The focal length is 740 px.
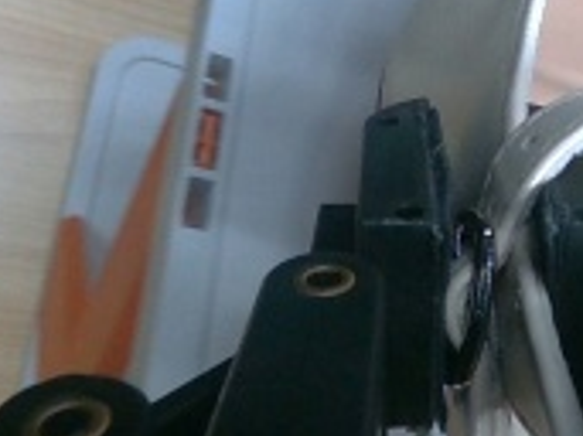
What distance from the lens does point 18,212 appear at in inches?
11.74

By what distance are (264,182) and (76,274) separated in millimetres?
143

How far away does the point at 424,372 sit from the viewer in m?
0.078

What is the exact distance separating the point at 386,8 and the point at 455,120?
0.247 feet

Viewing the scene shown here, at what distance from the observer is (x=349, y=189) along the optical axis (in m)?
0.158

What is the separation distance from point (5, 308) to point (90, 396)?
242mm

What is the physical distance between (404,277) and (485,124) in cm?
3.1

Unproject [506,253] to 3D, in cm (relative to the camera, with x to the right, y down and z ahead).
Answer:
(2.5, 0.4, 8.5)

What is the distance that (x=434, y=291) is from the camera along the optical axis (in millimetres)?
78

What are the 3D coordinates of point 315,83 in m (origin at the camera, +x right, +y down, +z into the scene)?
(0.006, -0.029, 0.160)

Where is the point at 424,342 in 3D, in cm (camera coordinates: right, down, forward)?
(1.4, 1.3, 7.8)

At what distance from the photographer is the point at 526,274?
0.081 meters

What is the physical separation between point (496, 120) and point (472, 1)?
0.024 m

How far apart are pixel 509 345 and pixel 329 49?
3.79 inches

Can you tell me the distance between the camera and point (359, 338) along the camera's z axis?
0.065 meters

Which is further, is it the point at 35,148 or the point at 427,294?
the point at 35,148

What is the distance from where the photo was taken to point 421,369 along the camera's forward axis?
0.078m

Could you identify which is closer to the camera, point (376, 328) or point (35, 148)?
point (376, 328)

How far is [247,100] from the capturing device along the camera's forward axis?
152mm

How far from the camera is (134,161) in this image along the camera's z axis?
310 millimetres
